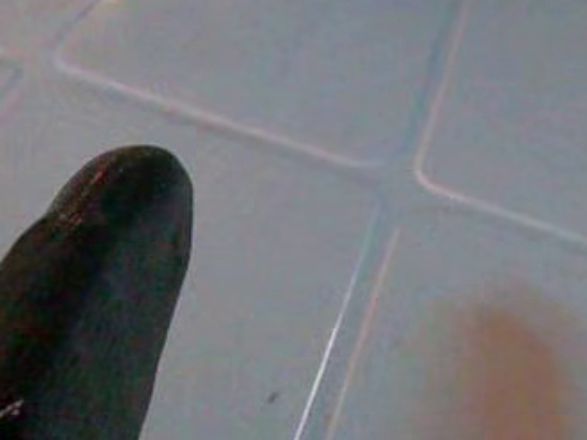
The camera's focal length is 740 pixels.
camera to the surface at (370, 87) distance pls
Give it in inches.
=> It's 7.1in away.
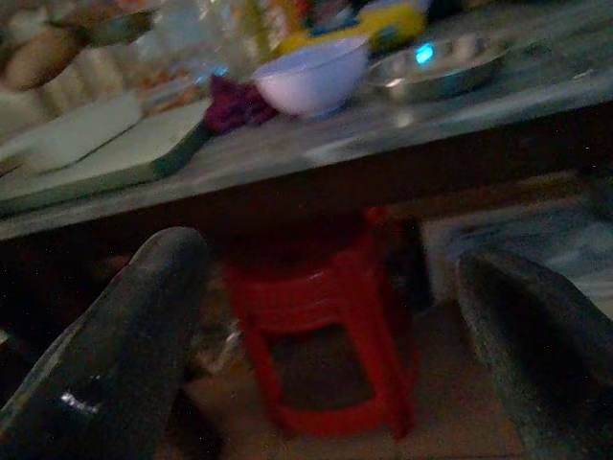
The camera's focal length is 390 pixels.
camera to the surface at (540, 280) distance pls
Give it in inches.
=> It's 3.0in away.
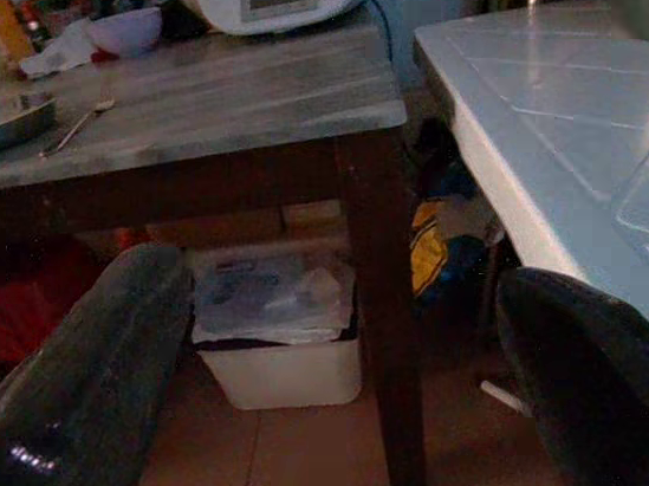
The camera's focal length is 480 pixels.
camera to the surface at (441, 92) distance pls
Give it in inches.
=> It's 17.8in away.
